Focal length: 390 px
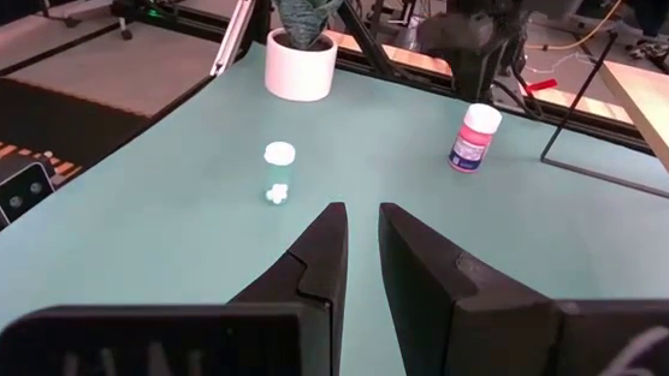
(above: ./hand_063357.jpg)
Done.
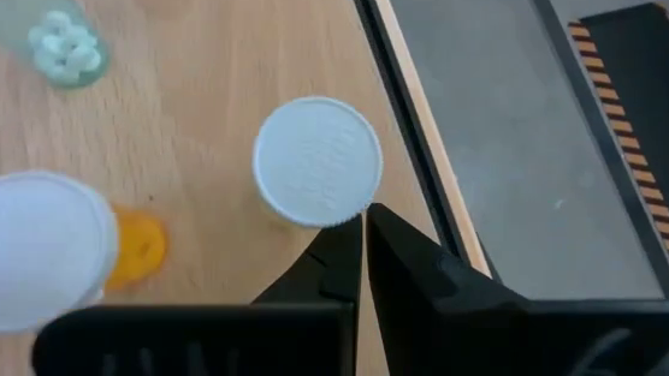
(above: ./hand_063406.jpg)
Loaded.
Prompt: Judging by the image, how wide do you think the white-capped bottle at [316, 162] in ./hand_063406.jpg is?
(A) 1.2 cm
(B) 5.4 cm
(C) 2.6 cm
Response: C

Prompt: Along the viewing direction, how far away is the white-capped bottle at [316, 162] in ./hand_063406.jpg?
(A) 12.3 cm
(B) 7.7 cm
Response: B

